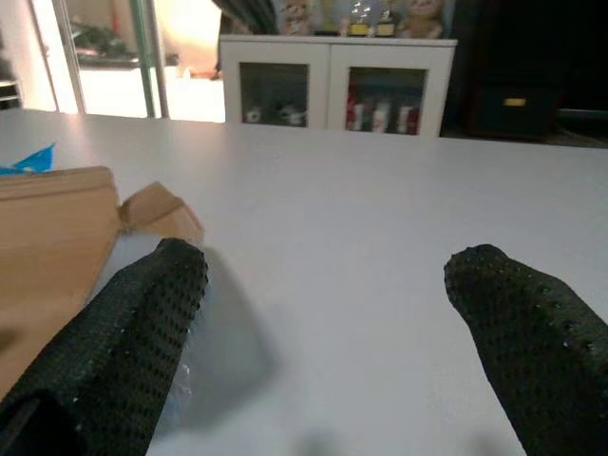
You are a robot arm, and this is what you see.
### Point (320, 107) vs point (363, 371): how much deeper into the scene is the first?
That's about 0.994m.

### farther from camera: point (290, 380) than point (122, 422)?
Yes

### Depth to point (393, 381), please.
Somewhere near 0.202m.

